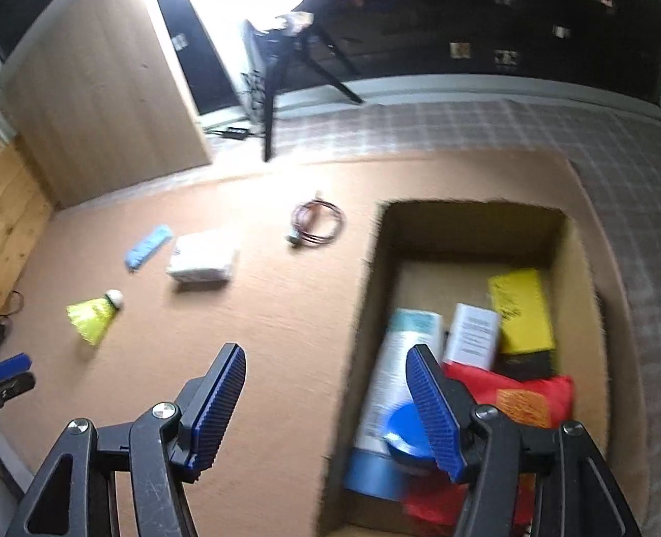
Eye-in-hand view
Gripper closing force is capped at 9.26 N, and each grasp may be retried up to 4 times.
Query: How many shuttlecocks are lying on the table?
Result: One shuttlecock.
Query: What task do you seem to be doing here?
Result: You seem to be moving assorted items between the tabletop and an open cardboard box.
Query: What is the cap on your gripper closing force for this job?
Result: Your gripper closing force is capped at 9.26 N.
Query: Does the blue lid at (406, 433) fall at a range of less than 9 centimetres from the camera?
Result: No
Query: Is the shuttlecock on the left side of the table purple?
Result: No, the shuttlecock is yellow with a white tip.
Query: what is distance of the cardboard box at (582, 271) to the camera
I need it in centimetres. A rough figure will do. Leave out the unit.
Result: 18
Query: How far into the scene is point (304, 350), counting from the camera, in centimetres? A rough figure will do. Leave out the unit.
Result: 27
